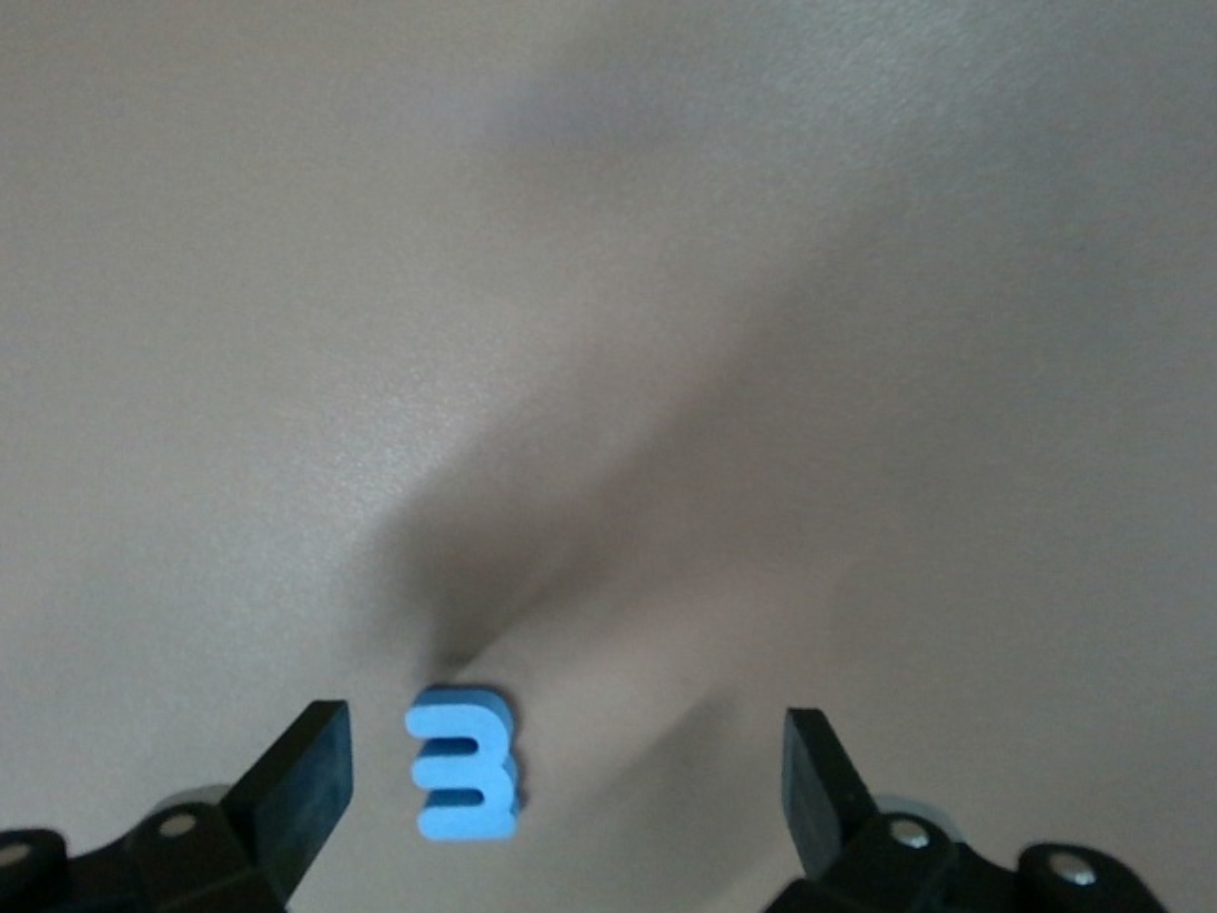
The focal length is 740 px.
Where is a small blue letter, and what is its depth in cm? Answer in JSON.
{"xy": [466, 765], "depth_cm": 17.5}
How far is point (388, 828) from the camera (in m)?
0.188
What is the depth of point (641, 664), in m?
0.178
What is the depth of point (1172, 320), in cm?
16.1
